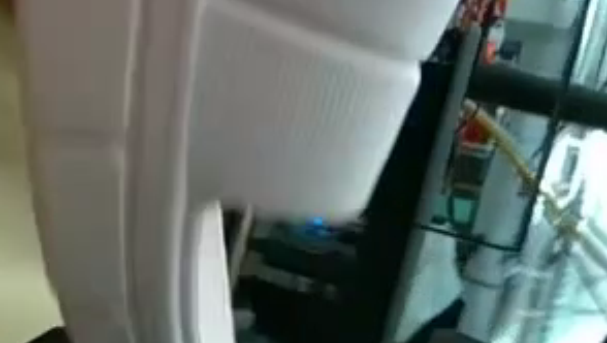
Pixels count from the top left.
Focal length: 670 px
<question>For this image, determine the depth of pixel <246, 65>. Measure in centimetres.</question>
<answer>7.7</answer>
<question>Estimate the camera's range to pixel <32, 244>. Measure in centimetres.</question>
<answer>23.5</answer>
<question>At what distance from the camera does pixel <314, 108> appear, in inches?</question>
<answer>3.2</answer>
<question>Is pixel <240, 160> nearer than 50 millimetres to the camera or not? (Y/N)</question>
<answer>N</answer>
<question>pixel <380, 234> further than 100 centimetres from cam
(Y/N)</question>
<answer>N</answer>
